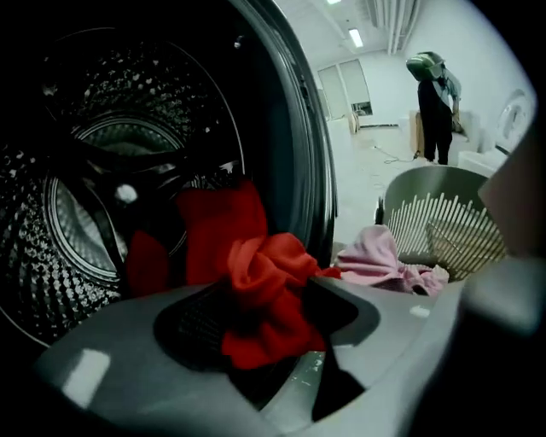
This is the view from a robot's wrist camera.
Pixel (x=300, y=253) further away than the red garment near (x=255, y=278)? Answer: yes
